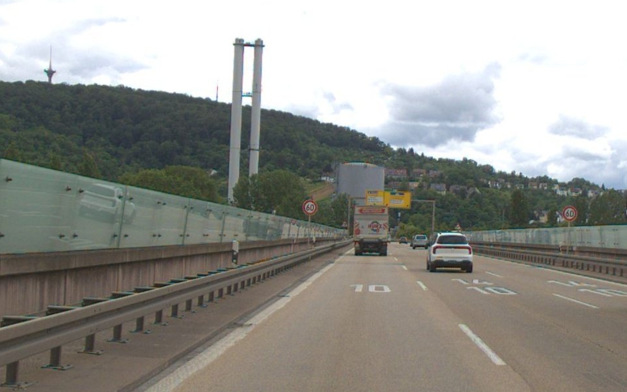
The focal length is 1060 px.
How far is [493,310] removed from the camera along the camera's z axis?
22.7m

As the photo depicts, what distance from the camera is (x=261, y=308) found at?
877 inches

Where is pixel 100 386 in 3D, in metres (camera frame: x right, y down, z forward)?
(-1.99, 1.70, 10.08)

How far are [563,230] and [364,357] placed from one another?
41954 millimetres

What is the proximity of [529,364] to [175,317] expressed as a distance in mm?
6932

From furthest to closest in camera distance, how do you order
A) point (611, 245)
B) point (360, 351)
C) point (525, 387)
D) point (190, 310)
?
1. point (611, 245)
2. point (190, 310)
3. point (360, 351)
4. point (525, 387)

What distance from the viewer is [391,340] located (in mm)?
15868

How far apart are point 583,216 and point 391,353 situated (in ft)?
137

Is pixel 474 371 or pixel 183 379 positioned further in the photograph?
pixel 474 371

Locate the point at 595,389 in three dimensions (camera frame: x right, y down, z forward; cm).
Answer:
(291, 190, 1074)

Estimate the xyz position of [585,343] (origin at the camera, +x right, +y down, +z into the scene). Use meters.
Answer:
(4.02, 2.08, 15.43)

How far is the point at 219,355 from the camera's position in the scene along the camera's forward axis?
13.7m

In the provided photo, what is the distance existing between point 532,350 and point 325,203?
1594 inches

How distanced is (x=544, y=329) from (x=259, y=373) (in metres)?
7.72

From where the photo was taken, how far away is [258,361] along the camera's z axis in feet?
42.4

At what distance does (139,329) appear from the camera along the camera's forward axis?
15.4m

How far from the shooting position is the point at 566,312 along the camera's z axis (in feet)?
73.5

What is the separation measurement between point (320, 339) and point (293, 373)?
406 cm

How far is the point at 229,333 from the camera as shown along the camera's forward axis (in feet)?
55.2

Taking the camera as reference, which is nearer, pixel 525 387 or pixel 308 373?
pixel 525 387

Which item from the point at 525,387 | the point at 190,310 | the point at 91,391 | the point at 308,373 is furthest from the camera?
the point at 190,310

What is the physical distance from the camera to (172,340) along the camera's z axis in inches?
570

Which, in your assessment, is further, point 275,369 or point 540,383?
point 275,369
